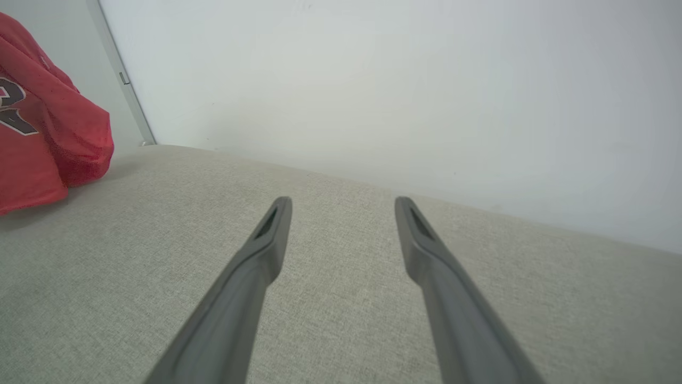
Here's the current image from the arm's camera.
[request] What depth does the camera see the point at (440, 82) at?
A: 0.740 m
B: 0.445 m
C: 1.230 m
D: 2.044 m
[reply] B: 0.445 m
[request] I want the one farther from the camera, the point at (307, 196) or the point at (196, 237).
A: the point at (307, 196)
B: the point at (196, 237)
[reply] A: the point at (307, 196)
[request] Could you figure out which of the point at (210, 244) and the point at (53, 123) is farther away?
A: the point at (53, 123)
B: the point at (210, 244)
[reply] A: the point at (53, 123)
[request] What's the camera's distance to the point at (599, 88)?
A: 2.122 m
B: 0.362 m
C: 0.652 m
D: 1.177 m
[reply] B: 0.362 m
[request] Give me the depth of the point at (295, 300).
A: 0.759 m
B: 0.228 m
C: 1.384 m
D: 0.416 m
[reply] B: 0.228 m
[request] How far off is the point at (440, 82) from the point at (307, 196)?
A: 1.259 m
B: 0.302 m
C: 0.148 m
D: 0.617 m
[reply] B: 0.302 m
